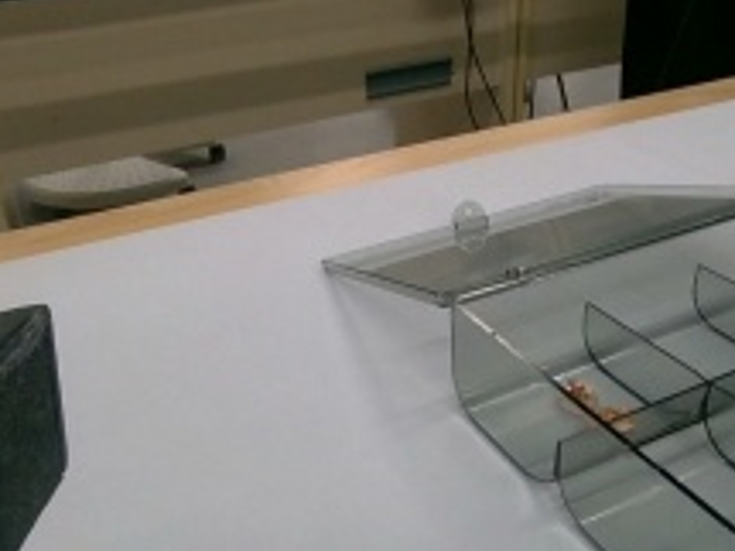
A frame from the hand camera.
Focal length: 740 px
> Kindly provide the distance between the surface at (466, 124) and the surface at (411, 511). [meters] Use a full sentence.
The vector from the surface at (466, 124) to the surface at (411, 511) has a length of 1.538 meters.
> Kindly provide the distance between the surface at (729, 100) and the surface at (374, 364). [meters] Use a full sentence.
The vector from the surface at (729, 100) to the surface at (374, 364) has a length of 0.431 meters.
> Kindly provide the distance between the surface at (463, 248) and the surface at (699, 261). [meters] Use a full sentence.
The vector from the surface at (463, 248) to the surface at (699, 261) has a length of 0.111 meters.
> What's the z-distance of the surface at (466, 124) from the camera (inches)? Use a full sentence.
From the lens, the surface at (466, 124) is about 67.0 inches away.
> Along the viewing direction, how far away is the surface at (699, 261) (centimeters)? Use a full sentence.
Measured from the camera, the surface at (699, 261) is 31.6 centimeters away.
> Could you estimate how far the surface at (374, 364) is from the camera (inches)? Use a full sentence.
The distance from the camera to the surface at (374, 364) is 12.1 inches.
